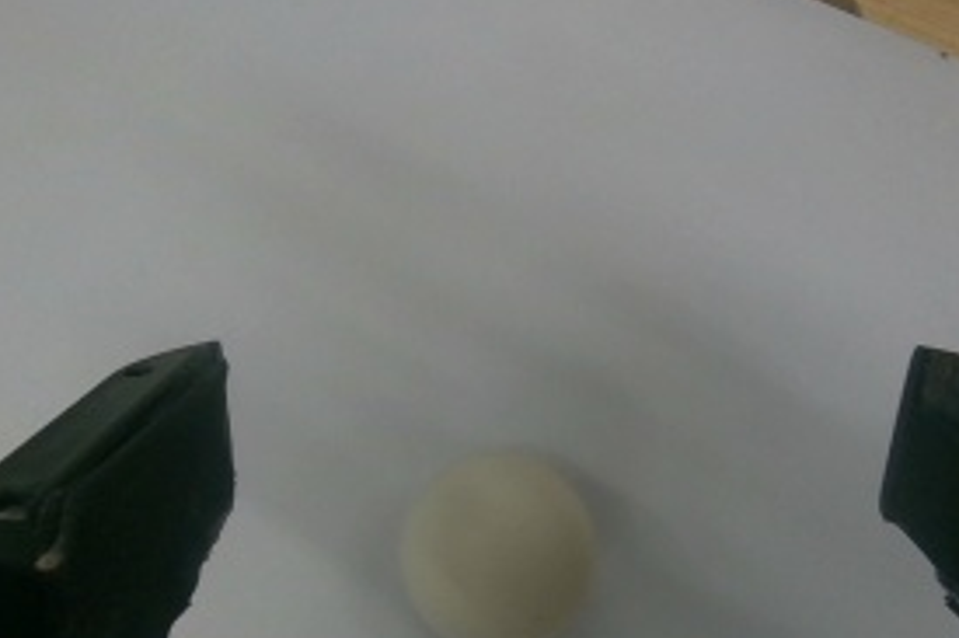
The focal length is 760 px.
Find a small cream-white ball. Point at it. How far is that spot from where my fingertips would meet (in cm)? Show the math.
Where the fingertips would meet: pixel (539, 398), depth ≈ 11.2 cm
Small cream-white ball: pixel (496, 549), depth ≈ 17.3 cm
Ahead = object depth - fingertip depth = 17.3 - 11.2 = 6.1 cm
Right of the fingertips ≈ -0.5 cm
Down from the fingertips ≈ 3.9 cm
Distance = √(ahead² + right² + down²) = √(6.1² + (-0.5)² + 3.9²) = 7.3 cm
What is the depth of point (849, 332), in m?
0.20
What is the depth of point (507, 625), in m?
0.17
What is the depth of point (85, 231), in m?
0.21
